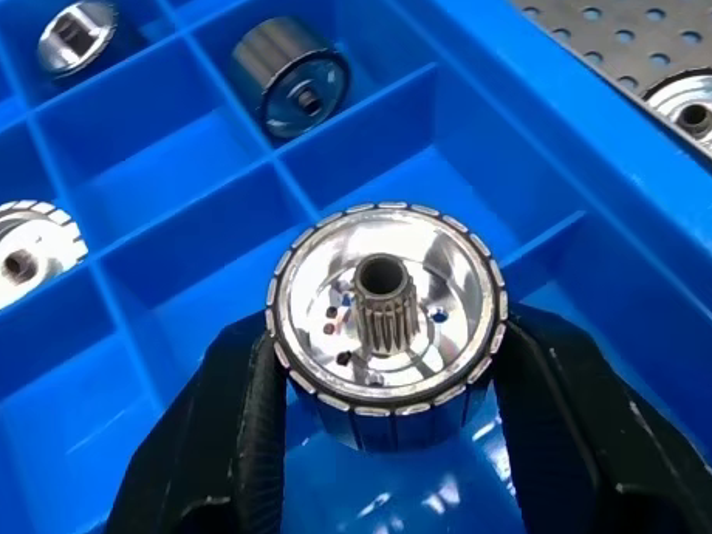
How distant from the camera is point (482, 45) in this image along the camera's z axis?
137 millimetres

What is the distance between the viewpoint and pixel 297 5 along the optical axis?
0.190m

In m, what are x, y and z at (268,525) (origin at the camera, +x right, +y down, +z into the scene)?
(-0.011, 0.033, 0.080)

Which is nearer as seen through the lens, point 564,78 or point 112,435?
point 564,78

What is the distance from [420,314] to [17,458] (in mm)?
126

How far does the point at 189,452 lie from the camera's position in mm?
69

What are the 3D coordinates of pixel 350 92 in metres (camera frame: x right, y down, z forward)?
(-0.002, -0.057, 0.199)

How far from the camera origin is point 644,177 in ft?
0.386

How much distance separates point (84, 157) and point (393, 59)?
0.102 meters

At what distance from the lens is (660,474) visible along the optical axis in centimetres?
6.6

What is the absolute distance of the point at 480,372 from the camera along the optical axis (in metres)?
0.092

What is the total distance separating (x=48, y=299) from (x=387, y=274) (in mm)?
96

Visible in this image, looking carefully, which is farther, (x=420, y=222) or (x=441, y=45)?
(x=441, y=45)

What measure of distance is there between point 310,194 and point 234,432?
0.360ft

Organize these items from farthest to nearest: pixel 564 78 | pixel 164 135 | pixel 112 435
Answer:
pixel 164 135, pixel 112 435, pixel 564 78

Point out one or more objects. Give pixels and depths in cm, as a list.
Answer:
- ribbed silver roller (386, 330): 9.3 cm

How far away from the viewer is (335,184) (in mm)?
177

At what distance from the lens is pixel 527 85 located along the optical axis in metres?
0.131
